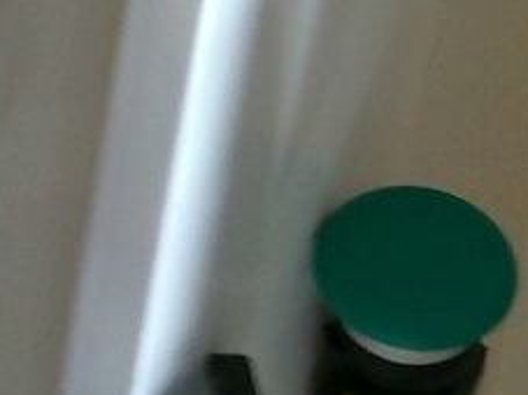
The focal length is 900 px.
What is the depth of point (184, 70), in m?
0.112
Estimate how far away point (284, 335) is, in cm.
17.1
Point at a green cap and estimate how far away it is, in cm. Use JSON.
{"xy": [417, 270], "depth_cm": 17.2}
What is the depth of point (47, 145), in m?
0.197
